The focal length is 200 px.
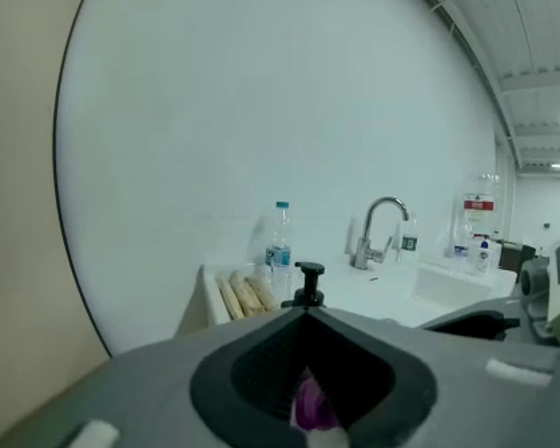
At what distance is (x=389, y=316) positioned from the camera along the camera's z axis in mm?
595

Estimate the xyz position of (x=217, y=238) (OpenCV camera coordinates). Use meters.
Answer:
(-0.163, 0.039, 0.519)

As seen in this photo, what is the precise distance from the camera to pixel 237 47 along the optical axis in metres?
0.448

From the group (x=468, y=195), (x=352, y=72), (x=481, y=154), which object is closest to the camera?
(x=352, y=72)

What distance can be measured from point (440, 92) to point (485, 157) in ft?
4.504

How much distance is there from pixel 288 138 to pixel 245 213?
0.250 meters

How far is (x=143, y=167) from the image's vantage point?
1.383 feet

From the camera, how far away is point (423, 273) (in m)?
0.710

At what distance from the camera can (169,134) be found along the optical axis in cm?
43.2

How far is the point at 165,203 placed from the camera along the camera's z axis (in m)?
0.456

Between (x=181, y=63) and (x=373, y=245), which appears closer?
(x=181, y=63)

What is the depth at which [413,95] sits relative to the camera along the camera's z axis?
0.790 m

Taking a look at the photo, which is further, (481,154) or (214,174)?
(481,154)

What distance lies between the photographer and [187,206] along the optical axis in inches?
18.84

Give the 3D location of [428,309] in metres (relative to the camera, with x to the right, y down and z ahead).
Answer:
(0.538, 0.331, 0.608)

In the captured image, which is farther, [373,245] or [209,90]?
[373,245]

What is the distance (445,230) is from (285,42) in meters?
1.408

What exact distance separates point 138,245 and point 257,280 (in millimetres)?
300

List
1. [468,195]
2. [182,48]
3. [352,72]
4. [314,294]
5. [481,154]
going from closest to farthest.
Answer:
[314,294]
[182,48]
[352,72]
[468,195]
[481,154]

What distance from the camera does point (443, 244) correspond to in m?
1.104

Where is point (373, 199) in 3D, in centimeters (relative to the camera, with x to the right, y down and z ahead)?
(36.9, -9.2, 73.9)

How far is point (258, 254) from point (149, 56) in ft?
1.987

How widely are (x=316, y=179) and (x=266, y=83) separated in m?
0.327
